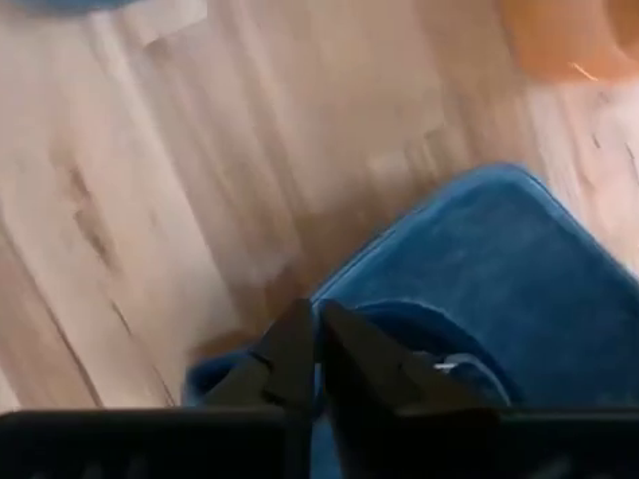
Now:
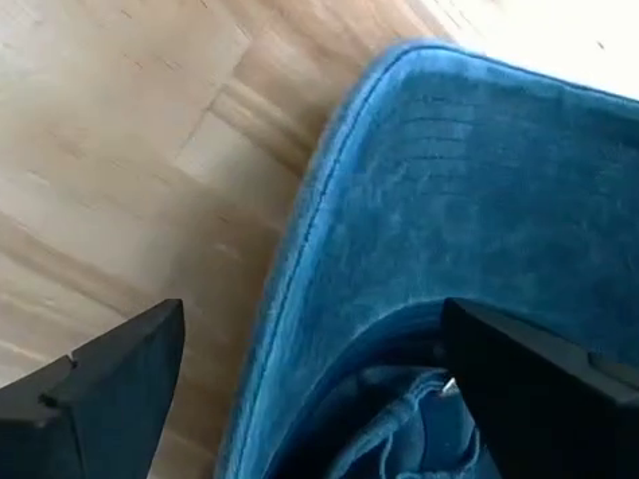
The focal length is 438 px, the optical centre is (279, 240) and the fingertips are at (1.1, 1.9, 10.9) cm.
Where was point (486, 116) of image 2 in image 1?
[546, 238]
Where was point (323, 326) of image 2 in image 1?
[385, 277]
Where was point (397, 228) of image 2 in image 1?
[458, 259]
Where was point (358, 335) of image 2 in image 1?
[404, 301]
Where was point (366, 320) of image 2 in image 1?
[411, 298]
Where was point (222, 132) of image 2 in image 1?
[400, 158]
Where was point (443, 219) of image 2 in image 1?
[485, 278]
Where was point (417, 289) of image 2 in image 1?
[449, 308]
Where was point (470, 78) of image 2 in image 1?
[548, 212]
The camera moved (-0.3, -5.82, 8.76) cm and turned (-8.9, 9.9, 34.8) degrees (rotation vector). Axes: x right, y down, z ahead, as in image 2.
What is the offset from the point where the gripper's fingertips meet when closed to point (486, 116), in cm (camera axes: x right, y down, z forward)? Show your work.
Match in image 1: (546, 238)
Lens distortion: small
Without the rotation = (546, 238) rotated by (8.9, -9.9, -34.8) degrees = (398, 51)
Disparity in x = 398 − 486 = -88 px
Pixels from centre = 398 − 279 = 119 px
Depth = (focal length × move right − pixels from centre × move ahead) / disparity = (438 × (-0.3) − 119 × 8.76) / (-88) = (-131.4 − 1042.44) / (-88) = -1173.84 / (-88) = 13.3 cm
Right of the camera = (x − centre x) × depth / focal length = (486 − 279) × 13.3 / 438 = 6.3 cm
Down from the camera = (y − centre y) × depth / focal length = (116 − 240) × 13.3 / 438 = -3.8 cm
Offset = (right, down, depth) − fingertips = (6.3, -3.8, 13.3) − (1.1, 1.9, 10.9) = (5.2, -5.7, 2.4) cm
Between the fingers? no
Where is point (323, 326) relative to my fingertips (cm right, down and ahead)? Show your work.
Match in image 1: (385, 277)
Lens distortion: small
Without the rotation = (385, 277) rotated by (8.9, -9.9, -34.8) degrees = (294, 169)
Disparity in y = 169 − 326 = -157 px
Pixels from centre = 169 − 240 = -71 px
Depth = (focal length × move down − pixels from centre × move ahead) / disparity = (438 × (-5.82) − (-71) × 8.76) / (-157) = (-2549.16 − (-621.96)) / (-157) = -1927.2 / (-157) = 12.3 cm
Right of the camera = (x − centre x) × depth / focal length = (323 − 279) × 12.3 / 438 = 1.2 cm
Down from the camera = (y − centre y) × depth / focal length = (326 − 240) × 12.3 / 438 = 2.4 cm
Offset = (right, down, depth) − fingertips = (1.2, 2.4, 12.3) − (1.1, 1.9, 10.9) = (0.1, 0.5, 1.4) cm
Between the fingers? maybe
